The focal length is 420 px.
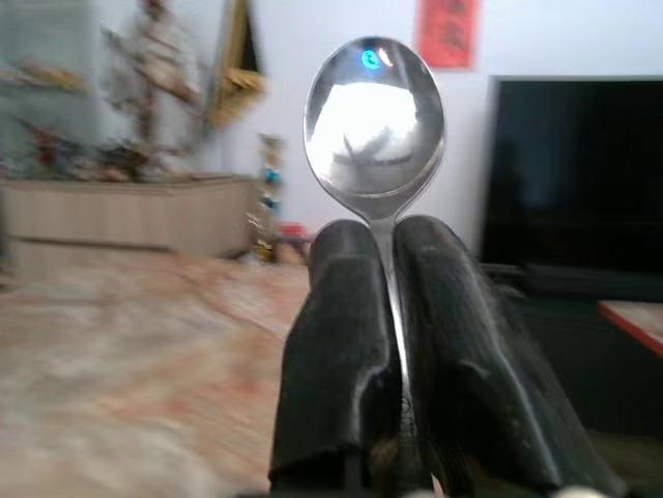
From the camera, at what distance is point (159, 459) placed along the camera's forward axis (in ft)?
0.972

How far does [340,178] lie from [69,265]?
115.8 centimetres

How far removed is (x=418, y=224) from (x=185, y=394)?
35.9 cm

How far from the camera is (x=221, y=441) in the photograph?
32.0 cm

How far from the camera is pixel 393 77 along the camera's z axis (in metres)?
0.114

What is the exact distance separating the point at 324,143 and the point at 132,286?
0.755 meters

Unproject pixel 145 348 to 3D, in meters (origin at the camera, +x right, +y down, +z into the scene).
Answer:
(-0.213, 0.116, 0.475)

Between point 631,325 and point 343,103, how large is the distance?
0.756m

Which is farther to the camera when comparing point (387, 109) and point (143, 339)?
point (143, 339)

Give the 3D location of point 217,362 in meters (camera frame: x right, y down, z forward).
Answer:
(-0.124, 0.125, 0.449)

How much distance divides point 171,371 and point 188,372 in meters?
0.017

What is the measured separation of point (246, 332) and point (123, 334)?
0.481ft

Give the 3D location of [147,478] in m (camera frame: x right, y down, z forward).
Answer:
(-0.124, 0.155, 0.278)

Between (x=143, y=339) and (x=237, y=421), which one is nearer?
(x=237, y=421)

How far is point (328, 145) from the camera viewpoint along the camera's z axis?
115 mm

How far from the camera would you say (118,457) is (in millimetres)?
296

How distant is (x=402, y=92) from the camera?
0.113 meters

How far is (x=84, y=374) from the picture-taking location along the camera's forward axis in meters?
0.413

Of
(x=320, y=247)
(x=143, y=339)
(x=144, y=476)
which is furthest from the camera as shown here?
(x=143, y=339)

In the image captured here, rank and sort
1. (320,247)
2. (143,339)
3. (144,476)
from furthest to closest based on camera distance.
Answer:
(143,339) → (144,476) → (320,247)

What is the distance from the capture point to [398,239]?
0.089 meters

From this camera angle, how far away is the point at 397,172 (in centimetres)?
11.0

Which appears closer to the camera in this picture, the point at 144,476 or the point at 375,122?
the point at 375,122
